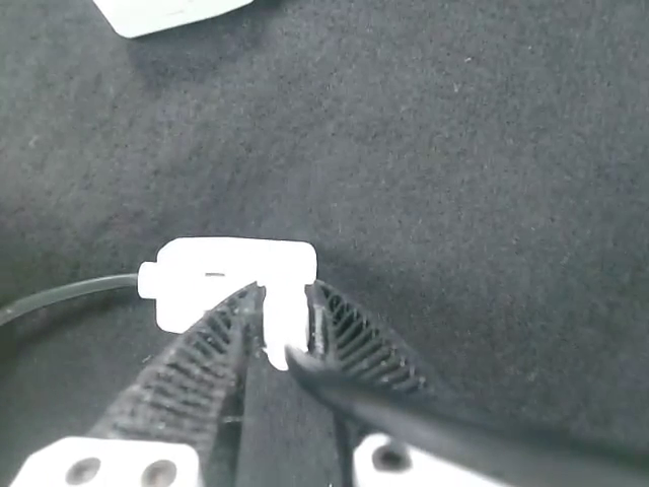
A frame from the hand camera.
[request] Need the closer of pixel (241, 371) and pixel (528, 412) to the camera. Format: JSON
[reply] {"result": "pixel (241, 371)"}
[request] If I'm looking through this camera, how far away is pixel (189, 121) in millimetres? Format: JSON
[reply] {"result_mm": 156}
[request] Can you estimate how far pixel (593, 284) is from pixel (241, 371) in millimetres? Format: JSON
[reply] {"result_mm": 127}
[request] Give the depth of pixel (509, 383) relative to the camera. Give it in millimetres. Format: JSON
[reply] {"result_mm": 159}
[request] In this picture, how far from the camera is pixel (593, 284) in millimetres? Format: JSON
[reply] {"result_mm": 159}
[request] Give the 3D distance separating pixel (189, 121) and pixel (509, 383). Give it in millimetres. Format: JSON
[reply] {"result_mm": 141}
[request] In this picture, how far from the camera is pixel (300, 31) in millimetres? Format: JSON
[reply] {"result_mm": 156}
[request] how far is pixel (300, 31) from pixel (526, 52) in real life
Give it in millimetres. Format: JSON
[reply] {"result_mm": 77}
